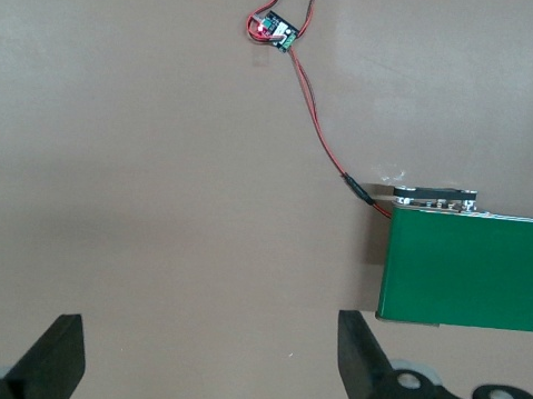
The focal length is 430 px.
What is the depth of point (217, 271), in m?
0.623
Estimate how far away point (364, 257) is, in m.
0.624
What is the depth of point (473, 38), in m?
0.590
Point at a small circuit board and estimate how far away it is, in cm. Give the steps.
Location: (275, 26)
Edge pixels: (261, 20), (292, 42)
Span in pixels = sqrt((292 - 261)**2 + (42 - 20)**2) = 38 px
Real span ~ 5.0 cm
Depth = focal length * real span / span in pixels = 430 * 5.0 / 38 = 56.6 cm
